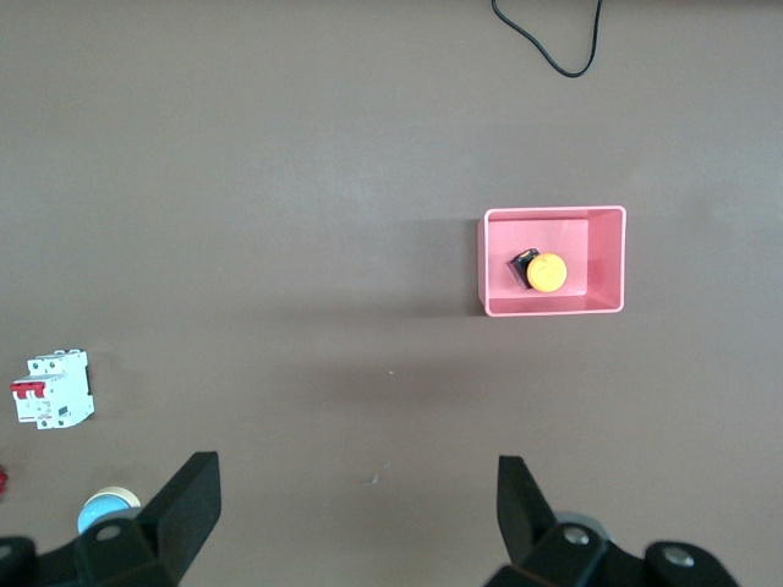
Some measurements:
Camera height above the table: 0.542 m
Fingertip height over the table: 0.385 m
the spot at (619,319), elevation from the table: 0.000 m
